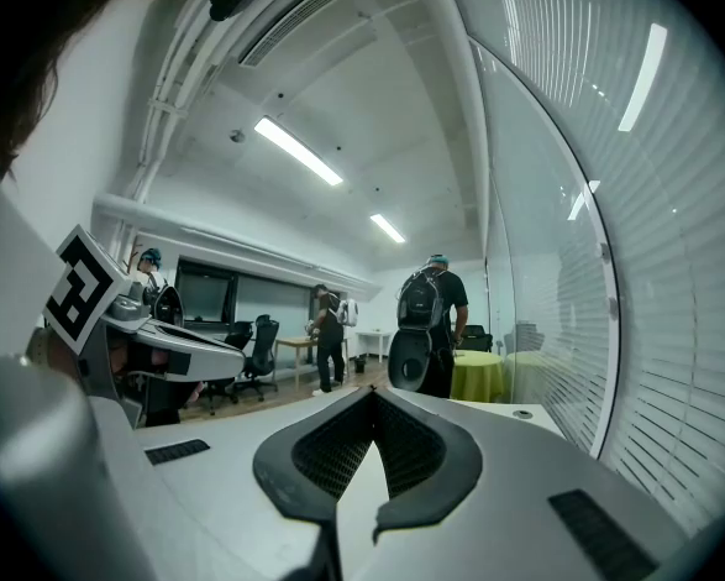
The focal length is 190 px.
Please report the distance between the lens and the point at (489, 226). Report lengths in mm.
2285 millimetres.
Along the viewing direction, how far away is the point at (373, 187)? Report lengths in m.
About 3.256 metres.
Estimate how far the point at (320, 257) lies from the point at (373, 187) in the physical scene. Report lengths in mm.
Around 1792 millimetres.
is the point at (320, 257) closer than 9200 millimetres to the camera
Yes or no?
Yes
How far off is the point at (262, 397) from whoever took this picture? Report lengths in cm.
Close to 206.8 centimetres.
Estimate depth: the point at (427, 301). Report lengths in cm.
That's 126.2 centimetres.
